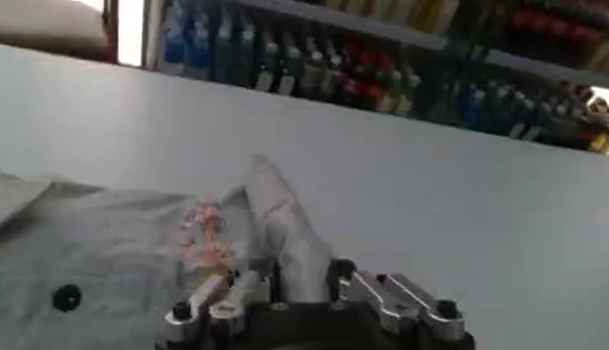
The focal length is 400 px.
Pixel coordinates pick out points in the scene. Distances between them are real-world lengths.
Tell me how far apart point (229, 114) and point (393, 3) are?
95.6cm

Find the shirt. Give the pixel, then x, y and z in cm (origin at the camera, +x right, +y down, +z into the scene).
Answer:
[70, 268], at (-15.1, 6.0, 24.9)

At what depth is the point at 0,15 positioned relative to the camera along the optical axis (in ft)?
3.503

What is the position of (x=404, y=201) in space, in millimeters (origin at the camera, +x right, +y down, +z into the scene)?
(102, 27, 423)

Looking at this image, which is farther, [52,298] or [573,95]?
[573,95]

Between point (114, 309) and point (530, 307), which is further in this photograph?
point (530, 307)

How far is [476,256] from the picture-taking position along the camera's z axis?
0.388 meters

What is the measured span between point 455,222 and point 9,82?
0.473 m

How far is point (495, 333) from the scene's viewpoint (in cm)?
32.1

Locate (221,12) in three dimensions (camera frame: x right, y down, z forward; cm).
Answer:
(-27.1, -52.7, 127.3)

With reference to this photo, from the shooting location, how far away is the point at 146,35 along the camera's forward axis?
41.37 inches

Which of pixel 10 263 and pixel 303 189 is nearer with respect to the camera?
pixel 10 263

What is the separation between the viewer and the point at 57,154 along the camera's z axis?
32.5cm

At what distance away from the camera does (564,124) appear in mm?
1576

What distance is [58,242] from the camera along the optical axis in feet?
0.858

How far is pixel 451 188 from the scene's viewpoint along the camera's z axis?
47.1 cm

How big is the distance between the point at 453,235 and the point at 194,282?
0.845 ft

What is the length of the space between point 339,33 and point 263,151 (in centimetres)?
112.1
